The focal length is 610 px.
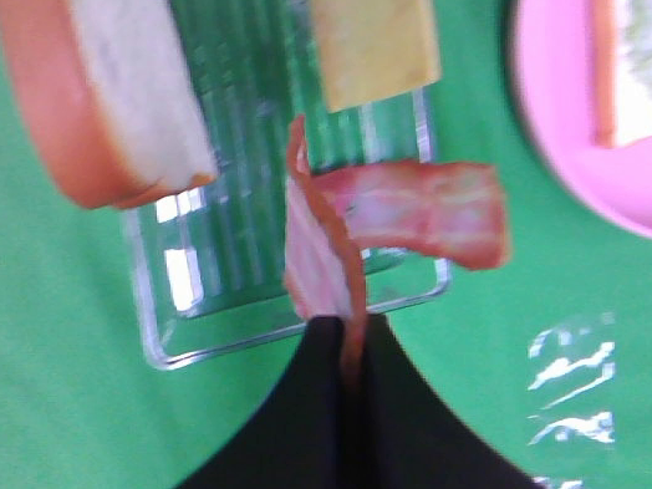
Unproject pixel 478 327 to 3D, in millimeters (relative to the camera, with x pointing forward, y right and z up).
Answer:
(347, 85, -46)

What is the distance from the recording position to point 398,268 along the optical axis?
1.091 ft

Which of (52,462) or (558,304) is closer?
(52,462)

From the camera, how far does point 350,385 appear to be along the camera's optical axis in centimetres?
10.5

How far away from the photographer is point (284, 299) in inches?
12.66

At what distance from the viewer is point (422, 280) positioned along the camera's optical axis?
0.336m

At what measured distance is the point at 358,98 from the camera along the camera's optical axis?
285mm

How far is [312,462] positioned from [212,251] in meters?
0.246

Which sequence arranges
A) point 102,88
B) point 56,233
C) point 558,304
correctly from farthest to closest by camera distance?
point 558,304
point 56,233
point 102,88

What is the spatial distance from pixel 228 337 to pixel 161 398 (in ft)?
0.143

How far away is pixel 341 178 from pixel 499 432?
174mm

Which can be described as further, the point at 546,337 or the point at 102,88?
the point at 546,337

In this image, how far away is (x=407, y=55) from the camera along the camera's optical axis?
10.01 inches

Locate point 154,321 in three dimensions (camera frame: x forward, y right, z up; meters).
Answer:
(0.311, -0.084, -0.038)

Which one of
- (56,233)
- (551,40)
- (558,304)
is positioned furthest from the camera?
(558,304)

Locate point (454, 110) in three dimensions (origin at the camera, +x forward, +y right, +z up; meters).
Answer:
(0.325, 0.069, 0.072)

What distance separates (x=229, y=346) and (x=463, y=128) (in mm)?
169

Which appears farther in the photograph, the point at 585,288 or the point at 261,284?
the point at 585,288

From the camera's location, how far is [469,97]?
32.6 centimetres

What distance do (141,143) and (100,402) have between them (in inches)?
6.24

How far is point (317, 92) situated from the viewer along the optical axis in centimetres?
31.0

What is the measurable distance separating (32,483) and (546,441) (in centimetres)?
27.3

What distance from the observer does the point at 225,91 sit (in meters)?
0.301
